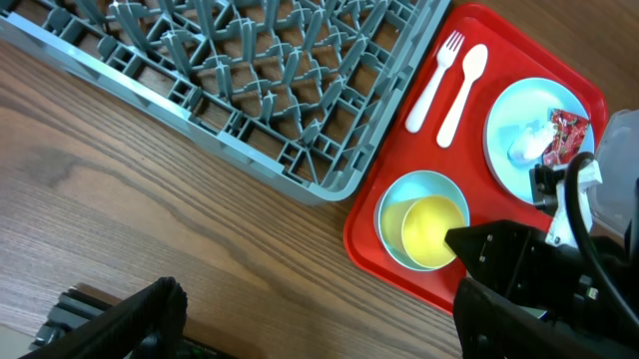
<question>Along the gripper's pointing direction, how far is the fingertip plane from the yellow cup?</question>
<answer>21.5 centimeters</answer>
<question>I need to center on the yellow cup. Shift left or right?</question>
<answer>Right</answer>
